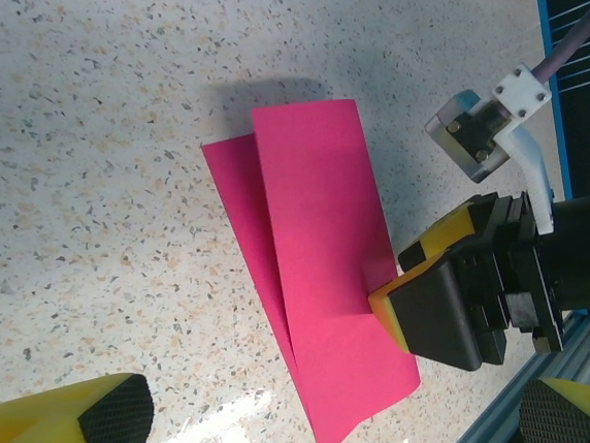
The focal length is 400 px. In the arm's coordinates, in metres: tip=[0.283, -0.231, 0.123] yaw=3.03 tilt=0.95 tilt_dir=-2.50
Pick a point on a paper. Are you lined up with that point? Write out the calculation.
Paper: pixel (301, 201)
Going straight down, the gripper lands at: (150, 348)
Offset right in the image: about 0.067 m
Offset up in the image: about 0.073 m
Image right, in the arm's axes = (cos(yaw), sin(yaw)) = (cos(3.03), sin(3.03)) = (-0.994, 0.111)
Image up, in the arm's axes = (-sin(yaw), cos(yaw)) = (-0.111, -0.994)
Move = offset right * image right + offset up * image up = 0.067 * (-0.994, 0.111) + 0.073 * (-0.111, -0.994) = (-0.075, -0.065) m
Goal = tip + move = (0.283, -0.231) + (-0.075, -0.065) = (0.208, -0.296) m
Distance to move = sqrt((-0.075)^2 + (-0.065)^2) = 0.099 m
Lined up (within 0.02 m)? 0.099 >= 0.02, so no
